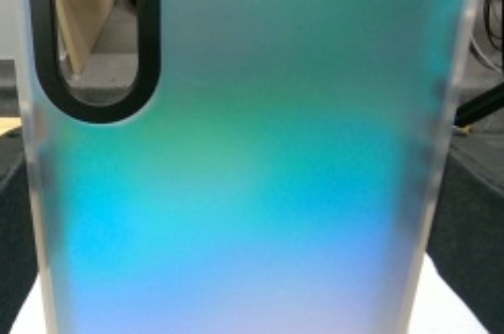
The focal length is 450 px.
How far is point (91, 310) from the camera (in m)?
0.083
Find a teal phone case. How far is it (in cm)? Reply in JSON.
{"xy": [250, 149], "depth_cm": 7.2}
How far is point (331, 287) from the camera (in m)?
0.081
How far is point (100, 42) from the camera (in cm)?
173.3
